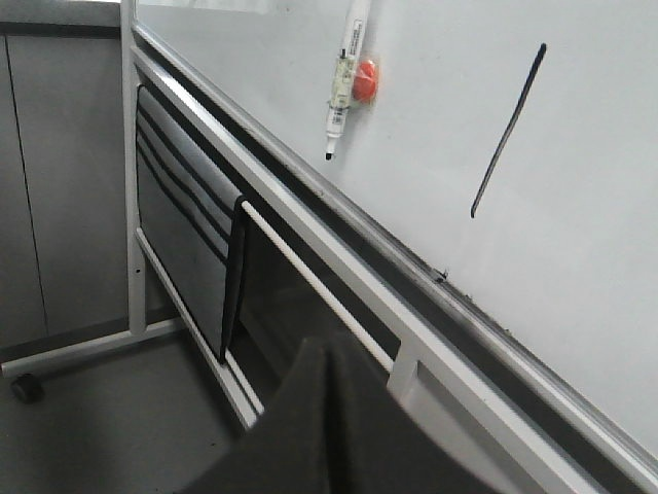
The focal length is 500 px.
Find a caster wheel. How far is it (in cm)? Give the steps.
Pixel: (27, 389)
Opposite edges: (20, 376), (34, 403)
Size in pixels = √((34 − 20)² + (403 − 376)²) = 30 px
True size ≈ 6.9 cm
Depth = focal length × true size ÷ size in pixels = 500 × 6.9 ÷ 30 = 115.0 cm
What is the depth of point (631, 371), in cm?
25.9
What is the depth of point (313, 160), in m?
0.47
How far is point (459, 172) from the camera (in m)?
0.33
